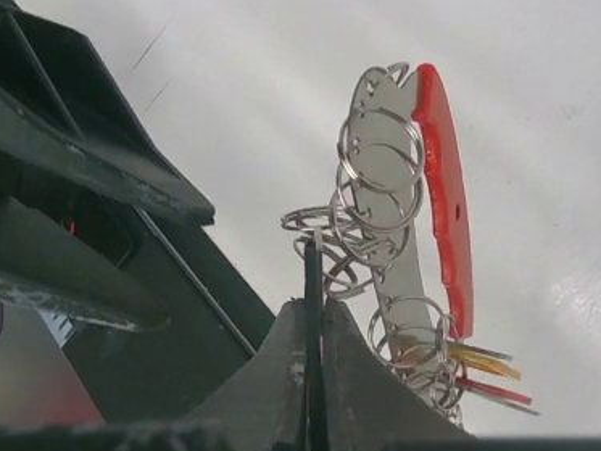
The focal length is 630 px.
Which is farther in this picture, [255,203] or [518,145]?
[255,203]

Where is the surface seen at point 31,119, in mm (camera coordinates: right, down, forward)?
(-62, -24, 148)

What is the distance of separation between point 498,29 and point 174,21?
273 mm

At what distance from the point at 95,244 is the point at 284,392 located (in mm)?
465

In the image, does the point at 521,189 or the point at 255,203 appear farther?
the point at 255,203

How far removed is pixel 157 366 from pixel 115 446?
1.545ft

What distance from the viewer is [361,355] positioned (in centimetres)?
10.5

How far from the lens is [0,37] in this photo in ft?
0.535

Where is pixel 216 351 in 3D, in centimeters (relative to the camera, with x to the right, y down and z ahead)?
(-6.1, 9.3, 46.2)

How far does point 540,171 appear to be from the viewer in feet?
1.241

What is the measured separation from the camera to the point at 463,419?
37.6 centimetres

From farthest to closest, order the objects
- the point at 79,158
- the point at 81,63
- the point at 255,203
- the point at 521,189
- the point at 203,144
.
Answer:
the point at 203,144 → the point at 255,203 → the point at 521,189 → the point at 81,63 → the point at 79,158

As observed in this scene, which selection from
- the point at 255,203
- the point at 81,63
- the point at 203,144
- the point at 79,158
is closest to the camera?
the point at 79,158

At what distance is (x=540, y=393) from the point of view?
0.358 metres

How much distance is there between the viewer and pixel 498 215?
1.266 ft

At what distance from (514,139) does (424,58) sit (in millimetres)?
85

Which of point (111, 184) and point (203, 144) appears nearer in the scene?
point (111, 184)

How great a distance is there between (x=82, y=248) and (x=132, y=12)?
0.440 m

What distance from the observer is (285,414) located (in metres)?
0.081

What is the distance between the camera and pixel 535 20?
39.4cm

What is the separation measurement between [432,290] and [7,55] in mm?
292

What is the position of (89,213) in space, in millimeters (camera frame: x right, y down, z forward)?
(-175, -10, 528)

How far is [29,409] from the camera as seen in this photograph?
539 mm
